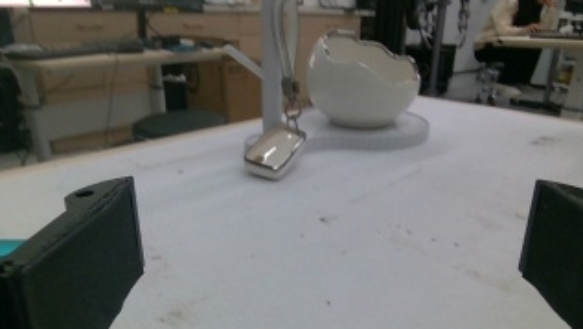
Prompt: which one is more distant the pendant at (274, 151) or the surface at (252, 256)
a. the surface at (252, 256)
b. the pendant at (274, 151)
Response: b

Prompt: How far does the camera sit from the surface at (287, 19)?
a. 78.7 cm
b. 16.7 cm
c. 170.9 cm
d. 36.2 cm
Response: d

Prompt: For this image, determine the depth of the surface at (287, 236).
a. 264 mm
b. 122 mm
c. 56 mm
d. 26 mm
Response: a

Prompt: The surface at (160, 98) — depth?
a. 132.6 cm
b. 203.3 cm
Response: b

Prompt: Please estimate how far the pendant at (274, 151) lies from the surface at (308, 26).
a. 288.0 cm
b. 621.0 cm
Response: a

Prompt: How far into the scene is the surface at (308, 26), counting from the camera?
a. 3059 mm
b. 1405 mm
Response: a

